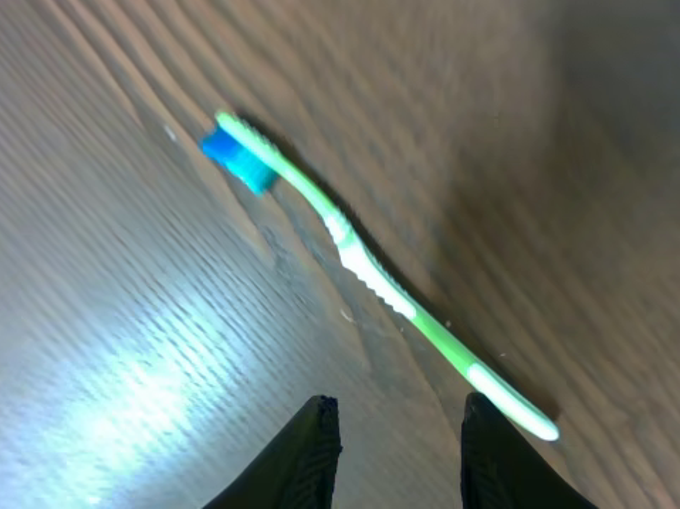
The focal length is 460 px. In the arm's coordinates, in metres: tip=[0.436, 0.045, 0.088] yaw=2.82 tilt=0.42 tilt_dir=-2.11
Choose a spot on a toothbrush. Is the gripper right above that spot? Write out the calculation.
Toothbrush: at (237, 146)
Going straight down, the gripper lands at: (363, 326)
Error right in the picture ~ -0.049 m
Error up in the picture ~ 0.071 m
Picture right, in the arm's axes = (cos(yaw), sin(yaw)) = (cos(2.82), sin(2.82)) = (-0.949, 0.316)
Picture up, in the arm's axes = (-sin(yaw), cos(yaw)) = (-0.316, -0.949)
Move = error right * picture right + error up * picture up = -0.049 * (-0.949, 0.316) + 0.071 * (-0.316, -0.949) = (0.024, -0.083) m
New position = tip + move = (0.436, 0.045) + (0.024, -0.083) = (0.460, -0.038) m
Length of the move = sqrt(0.024**2 + (-0.083)**2) = 0.086 m
Lined up (within 0.02 m)? 0.086 >= 0.02, so no
